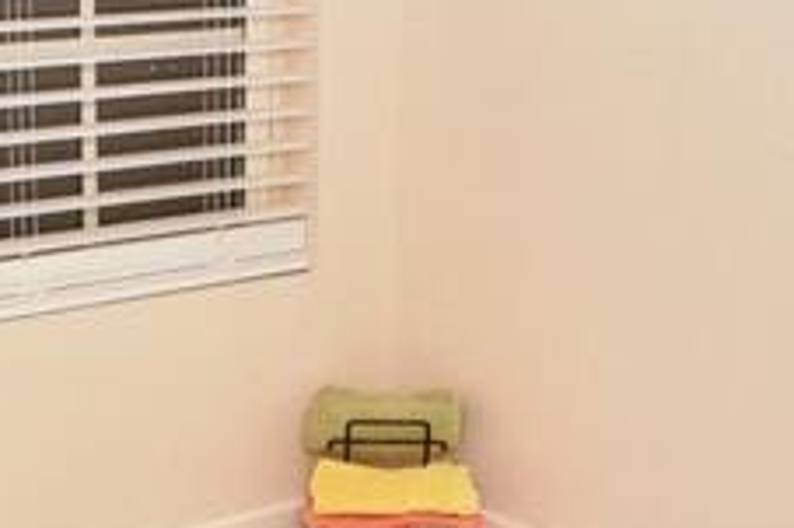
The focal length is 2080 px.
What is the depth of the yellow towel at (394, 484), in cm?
295.1
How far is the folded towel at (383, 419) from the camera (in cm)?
303.5
